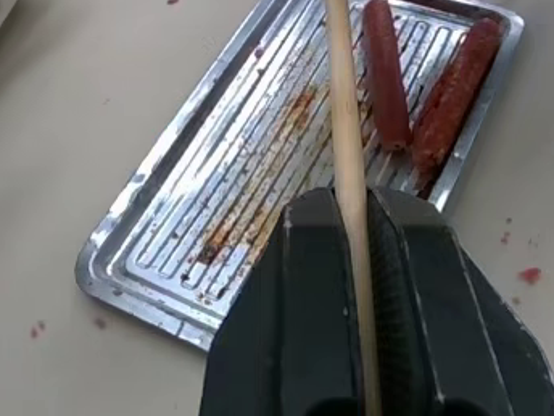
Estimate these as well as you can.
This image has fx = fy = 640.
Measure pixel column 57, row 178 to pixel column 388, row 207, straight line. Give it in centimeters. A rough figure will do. Roughly 26 cm.
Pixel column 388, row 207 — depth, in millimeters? Roughly 84 mm.
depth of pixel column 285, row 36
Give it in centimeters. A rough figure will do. Roughly 33 cm.
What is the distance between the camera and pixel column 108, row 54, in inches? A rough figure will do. Roughly 14 in.
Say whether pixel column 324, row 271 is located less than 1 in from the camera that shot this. No.
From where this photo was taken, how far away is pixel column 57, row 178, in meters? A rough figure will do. Roughly 0.32 m.
